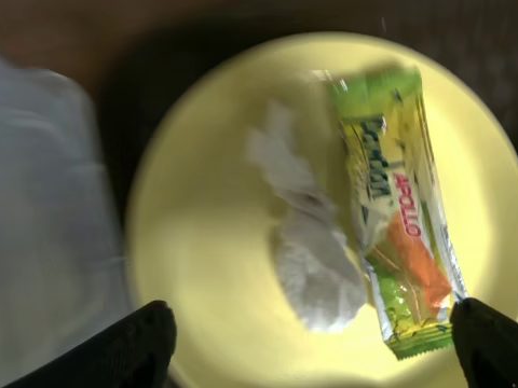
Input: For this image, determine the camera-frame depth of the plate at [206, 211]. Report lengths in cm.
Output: The camera is 17.0 centimeters from the plate at [206, 211].
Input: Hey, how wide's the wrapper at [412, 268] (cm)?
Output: Around 4.3 centimeters, I'd say.
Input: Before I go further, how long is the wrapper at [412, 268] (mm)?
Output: around 136 millimeters
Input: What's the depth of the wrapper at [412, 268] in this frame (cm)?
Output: Around 16.9 centimeters.
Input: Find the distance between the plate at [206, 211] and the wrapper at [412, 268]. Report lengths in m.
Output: roughly 0.103 meters
